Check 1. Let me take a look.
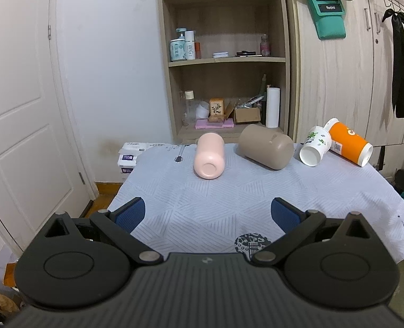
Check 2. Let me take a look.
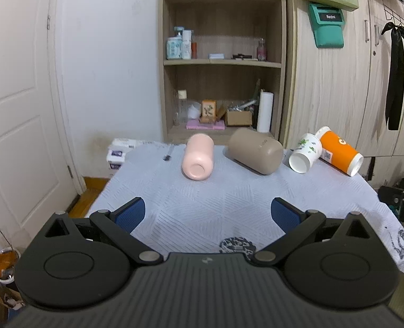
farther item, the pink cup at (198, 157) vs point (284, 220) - The pink cup at (198, 157)
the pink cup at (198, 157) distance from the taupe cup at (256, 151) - 11.5 cm
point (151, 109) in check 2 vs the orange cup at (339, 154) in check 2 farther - Point (151, 109) in check 2
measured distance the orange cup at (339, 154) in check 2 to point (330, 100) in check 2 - 37.8 cm
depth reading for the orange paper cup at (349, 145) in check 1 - 37.4 cm
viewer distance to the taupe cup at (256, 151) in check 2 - 37.7 cm
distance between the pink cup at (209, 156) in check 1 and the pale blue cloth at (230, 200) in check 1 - 9.1 cm
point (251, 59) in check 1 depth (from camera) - 65.7 cm
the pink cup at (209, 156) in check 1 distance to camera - 36.3 cm
